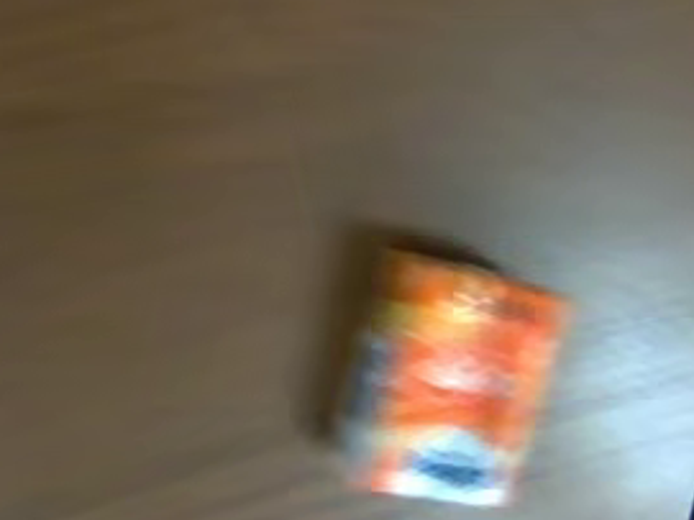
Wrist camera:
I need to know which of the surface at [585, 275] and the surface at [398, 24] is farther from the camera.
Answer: the surface at [585, 275]
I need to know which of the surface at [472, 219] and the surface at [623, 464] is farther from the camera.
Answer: the surface at [623, 464]
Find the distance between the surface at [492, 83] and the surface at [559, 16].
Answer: 32 mm
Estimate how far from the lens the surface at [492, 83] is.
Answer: 273 mm
